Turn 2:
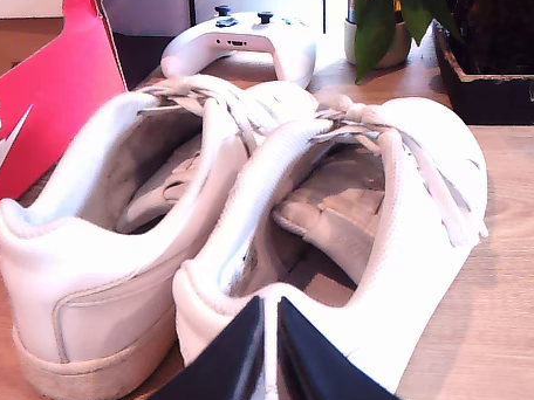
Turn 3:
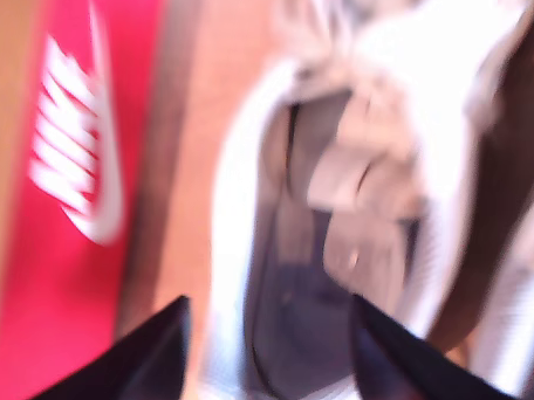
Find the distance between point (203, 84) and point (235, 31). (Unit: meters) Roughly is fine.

0.03 m.

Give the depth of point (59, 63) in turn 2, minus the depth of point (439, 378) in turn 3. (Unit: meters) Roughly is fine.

0.32 m.

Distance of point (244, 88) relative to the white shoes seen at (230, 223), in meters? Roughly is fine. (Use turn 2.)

0.32 m.

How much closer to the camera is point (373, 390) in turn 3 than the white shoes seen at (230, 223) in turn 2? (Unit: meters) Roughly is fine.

0.10 m.

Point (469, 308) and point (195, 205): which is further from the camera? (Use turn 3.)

Point (195, 205).

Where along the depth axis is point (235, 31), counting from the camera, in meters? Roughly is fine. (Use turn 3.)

0.29 m.

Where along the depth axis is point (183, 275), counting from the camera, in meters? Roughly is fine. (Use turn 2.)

0.19 m.

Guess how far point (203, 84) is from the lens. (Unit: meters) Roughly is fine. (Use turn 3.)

0.30 m.

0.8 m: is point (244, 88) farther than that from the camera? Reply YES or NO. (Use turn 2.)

NO.

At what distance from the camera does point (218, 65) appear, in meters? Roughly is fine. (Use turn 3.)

0.30 m.

